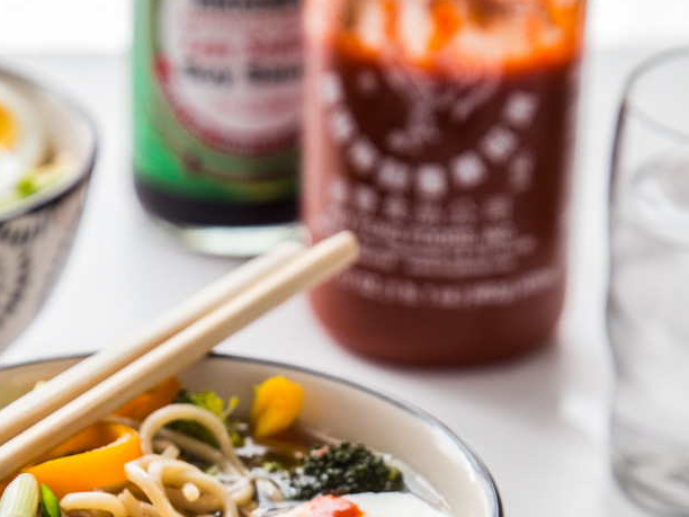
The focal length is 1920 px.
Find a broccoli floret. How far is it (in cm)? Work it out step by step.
Pixel: (342, 472)
Opposite edges: (288, 475), (399, 471)
Apparent size = √((399 − 288)² + (475 − 471)²) = 111 px
True size ≈ 2.7 cm
Distance from the camera = focal length × true size ÷ apparent size = 1920 × 2.7 ÷ 111 = 46.7 cm
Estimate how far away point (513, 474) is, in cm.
61.2
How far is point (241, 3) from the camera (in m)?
0.669
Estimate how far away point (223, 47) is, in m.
0.676
